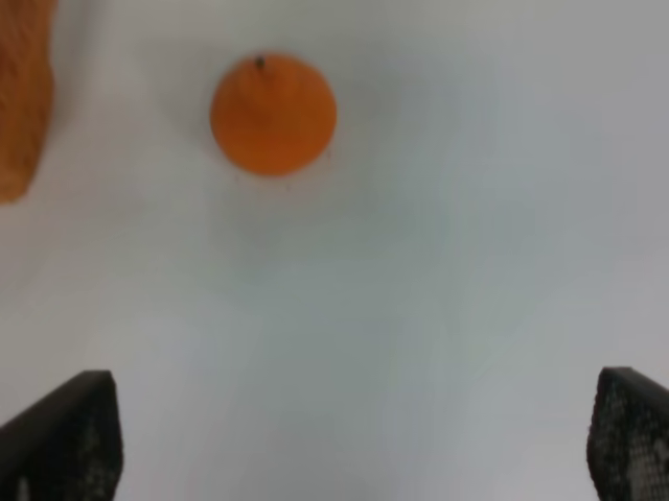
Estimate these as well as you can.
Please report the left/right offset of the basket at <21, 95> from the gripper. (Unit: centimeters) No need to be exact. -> 20 cm to the left
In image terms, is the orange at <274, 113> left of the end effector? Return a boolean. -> True
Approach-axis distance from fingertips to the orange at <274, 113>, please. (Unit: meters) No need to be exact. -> Roughly 0.29 m
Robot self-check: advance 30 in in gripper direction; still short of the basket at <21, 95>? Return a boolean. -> False
